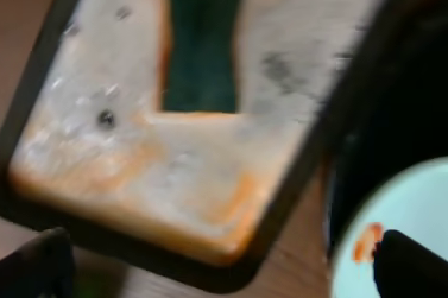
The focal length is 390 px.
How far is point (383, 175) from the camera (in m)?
0.292
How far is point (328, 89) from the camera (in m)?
0.261
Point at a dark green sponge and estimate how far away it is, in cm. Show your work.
Position in the image: (203, 40)
Edges: (171, 39), (232, 41)
Apparent size = √((232 - 171)² + (41 - 39)²) = 61 px
True size ≈ 3.9 cm
Distance = focal length × true size / apparent size = 390 × 3.9 / 61 = 24.9 cm
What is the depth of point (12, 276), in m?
0.069
